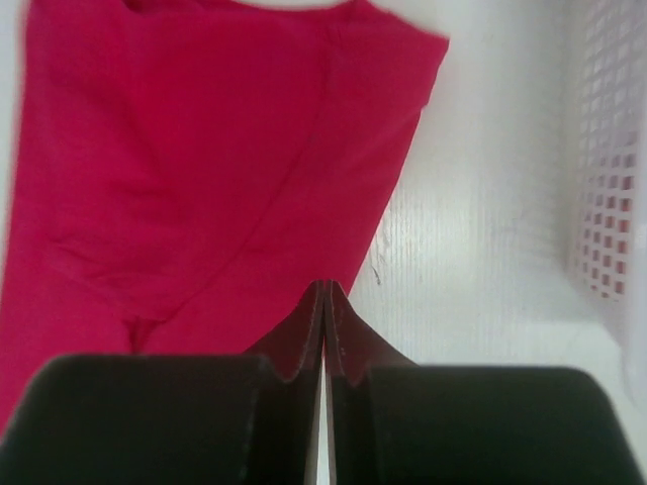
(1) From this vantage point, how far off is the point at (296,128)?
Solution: 25.4 centimetres
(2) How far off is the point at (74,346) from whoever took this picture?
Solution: 27.7 centimetres
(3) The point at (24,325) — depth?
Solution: 27.4 centimetres
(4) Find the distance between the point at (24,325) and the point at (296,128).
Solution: 23.4 centimetres
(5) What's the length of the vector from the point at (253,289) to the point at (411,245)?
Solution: 11.4 centimetres
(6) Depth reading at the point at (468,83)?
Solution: 25.5 centimetres
